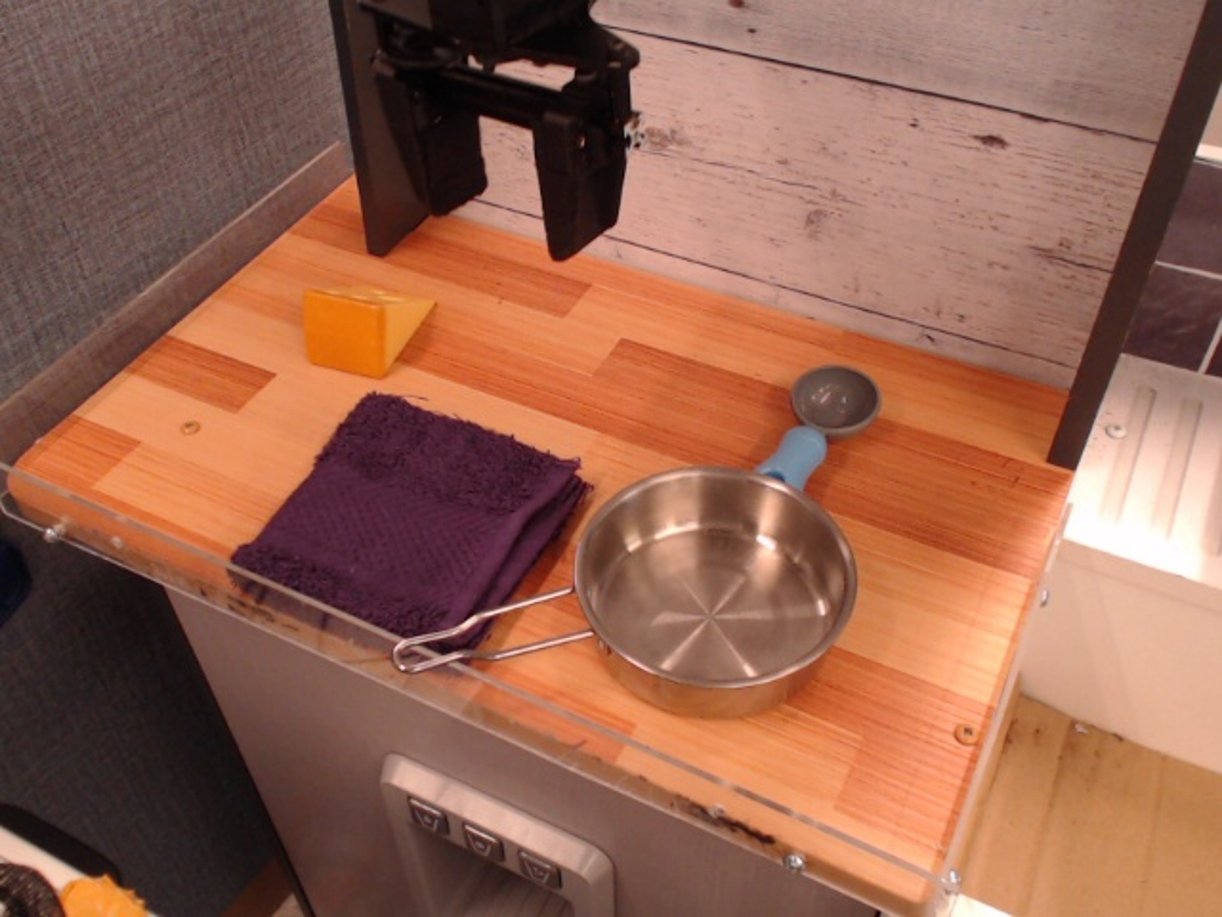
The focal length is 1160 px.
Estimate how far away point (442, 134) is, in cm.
37.8
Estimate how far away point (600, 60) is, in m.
0.314
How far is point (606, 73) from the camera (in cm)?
31.9
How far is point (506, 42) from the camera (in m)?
0.327
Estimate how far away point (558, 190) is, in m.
0.341
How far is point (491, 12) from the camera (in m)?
0.322
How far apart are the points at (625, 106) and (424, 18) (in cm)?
7.0
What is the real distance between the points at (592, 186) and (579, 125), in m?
0.032
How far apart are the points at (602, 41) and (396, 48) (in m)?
0.077
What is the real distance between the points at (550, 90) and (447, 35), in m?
0.033
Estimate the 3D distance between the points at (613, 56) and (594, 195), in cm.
5.3
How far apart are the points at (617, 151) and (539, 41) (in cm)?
3.8
